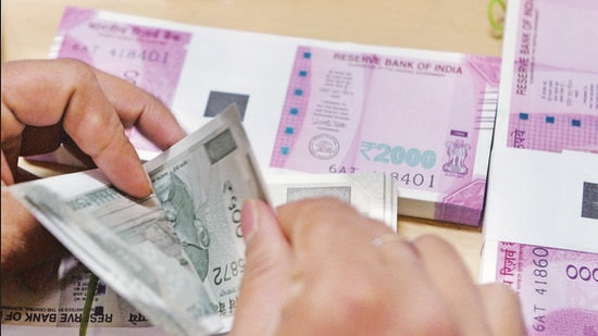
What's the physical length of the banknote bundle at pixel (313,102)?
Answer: It measures roughly 16.3 centimeters.
